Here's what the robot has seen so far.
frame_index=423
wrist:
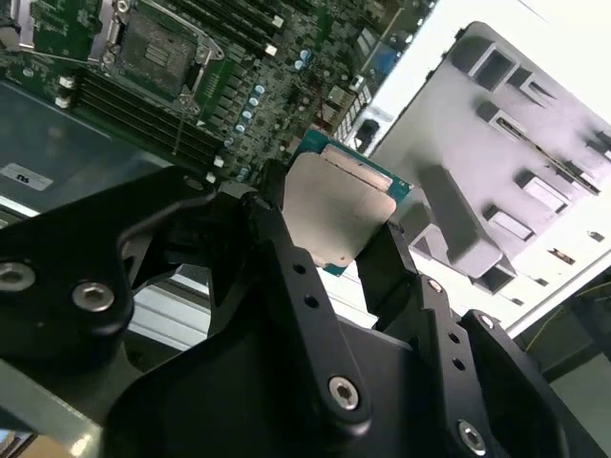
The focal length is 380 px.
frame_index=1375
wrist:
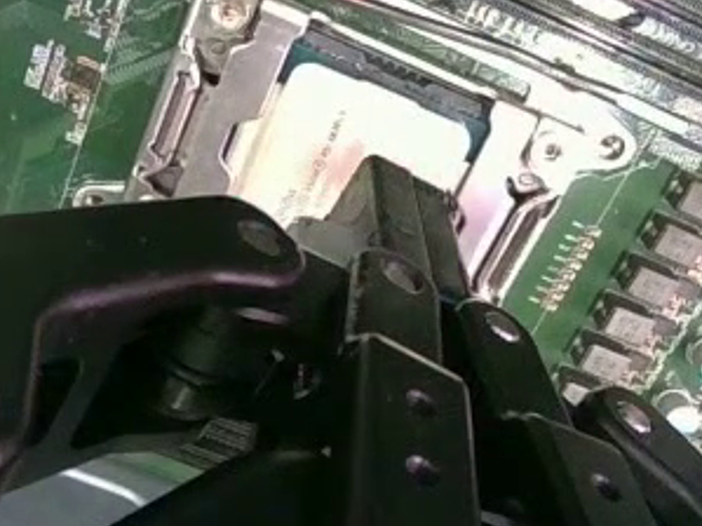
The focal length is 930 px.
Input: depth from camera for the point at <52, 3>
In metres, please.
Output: 0.183 m
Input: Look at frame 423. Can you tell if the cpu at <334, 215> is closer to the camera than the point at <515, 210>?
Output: yes
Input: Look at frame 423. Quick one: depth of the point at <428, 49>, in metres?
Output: 0.180 m
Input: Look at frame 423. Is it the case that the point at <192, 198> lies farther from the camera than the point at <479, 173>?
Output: no
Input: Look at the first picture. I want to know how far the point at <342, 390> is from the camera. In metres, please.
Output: 0.065 m
